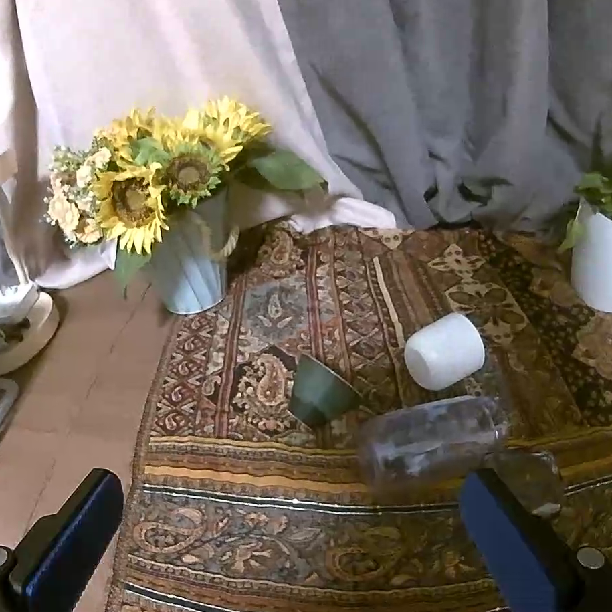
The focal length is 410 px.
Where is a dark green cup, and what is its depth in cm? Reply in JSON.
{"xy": [322, 390], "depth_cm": 36.7}
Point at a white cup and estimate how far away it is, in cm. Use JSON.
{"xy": [445, 350], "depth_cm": 38.5}
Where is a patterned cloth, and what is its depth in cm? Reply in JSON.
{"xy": [297, 556], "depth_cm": 30.5}
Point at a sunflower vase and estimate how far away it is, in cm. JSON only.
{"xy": [190, 269], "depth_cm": 50.1}
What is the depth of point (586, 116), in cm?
40.8
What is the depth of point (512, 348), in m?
0.448
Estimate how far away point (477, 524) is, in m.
0.096
